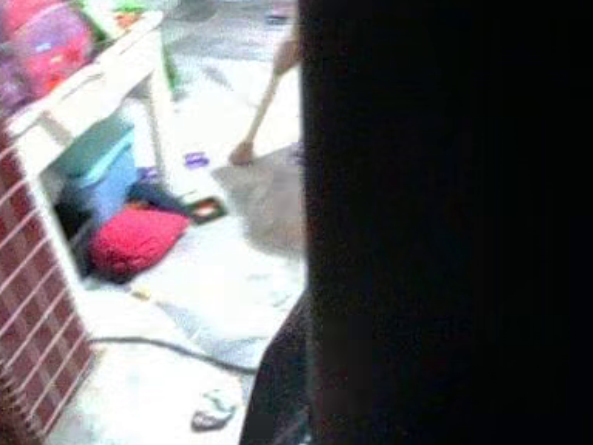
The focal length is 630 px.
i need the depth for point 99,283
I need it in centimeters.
122.3
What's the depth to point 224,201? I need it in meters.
1.401
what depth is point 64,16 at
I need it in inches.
39.4
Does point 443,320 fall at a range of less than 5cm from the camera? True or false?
False
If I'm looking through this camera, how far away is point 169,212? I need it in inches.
51.8
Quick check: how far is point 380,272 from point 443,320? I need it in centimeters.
0.9
